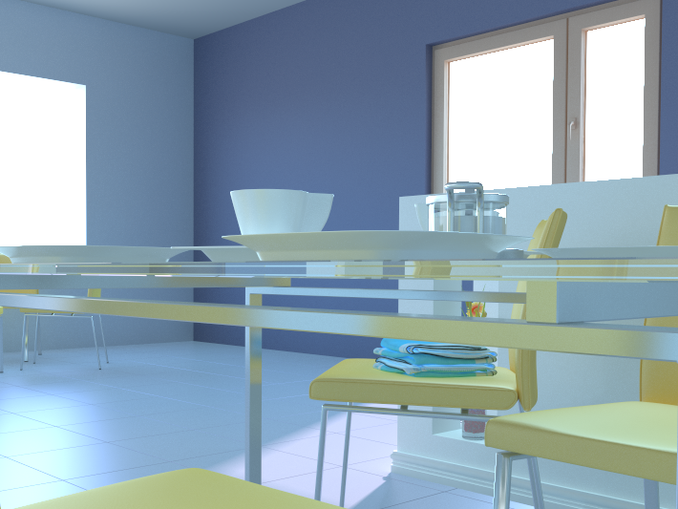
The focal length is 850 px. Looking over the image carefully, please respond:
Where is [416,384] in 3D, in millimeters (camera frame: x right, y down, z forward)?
(145, 242, 1577)

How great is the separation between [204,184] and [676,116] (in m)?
3.87

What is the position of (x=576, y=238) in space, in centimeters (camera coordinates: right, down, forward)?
(57, -4, 206)

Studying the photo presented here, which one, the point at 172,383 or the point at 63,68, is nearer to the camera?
the point at 172,383

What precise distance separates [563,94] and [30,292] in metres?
3.64

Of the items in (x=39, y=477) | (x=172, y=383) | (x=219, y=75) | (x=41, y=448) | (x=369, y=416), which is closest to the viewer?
(x=39, y=477)

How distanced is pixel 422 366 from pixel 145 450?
1.39 m

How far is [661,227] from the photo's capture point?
1.46 metres

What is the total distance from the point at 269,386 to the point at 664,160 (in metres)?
2.22

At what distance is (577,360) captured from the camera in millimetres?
2048

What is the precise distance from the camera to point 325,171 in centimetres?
590

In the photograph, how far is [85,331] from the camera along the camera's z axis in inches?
249

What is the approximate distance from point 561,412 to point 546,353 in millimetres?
903

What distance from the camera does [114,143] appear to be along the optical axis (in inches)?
257

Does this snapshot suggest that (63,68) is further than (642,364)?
Yes

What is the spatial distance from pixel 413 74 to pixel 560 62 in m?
0.99

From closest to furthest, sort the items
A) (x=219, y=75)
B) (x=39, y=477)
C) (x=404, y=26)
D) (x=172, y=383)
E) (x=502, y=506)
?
(x=502, y=506) < (x=39, y=477) < (x=172, y=383) < (x=404, y=26) < (x=219, y=75)

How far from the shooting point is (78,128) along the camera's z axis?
6.44 m

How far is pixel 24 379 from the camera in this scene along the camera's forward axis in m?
4.43

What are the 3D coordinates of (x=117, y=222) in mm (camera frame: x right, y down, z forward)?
(-1718, -252, 6535)

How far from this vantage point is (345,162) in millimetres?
5760

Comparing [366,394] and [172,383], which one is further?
[172,383]

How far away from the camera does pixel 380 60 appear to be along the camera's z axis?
5543 millimetres
